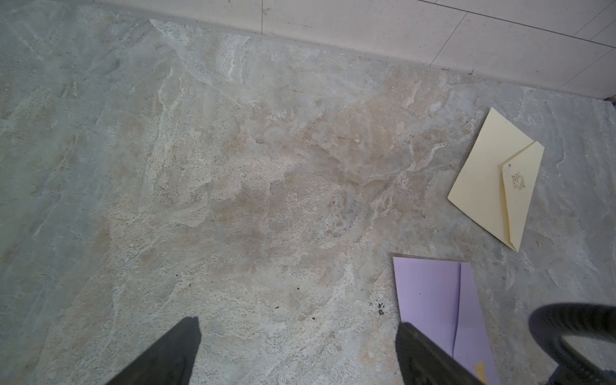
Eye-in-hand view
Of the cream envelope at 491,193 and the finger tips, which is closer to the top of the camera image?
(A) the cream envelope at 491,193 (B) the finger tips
A
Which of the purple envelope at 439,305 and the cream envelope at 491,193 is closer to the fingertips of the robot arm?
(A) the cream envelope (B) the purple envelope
B
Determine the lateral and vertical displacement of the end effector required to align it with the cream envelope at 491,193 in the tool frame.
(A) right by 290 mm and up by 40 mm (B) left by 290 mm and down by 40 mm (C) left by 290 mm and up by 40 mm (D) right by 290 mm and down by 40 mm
D
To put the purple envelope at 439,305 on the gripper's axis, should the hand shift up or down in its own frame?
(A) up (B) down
B
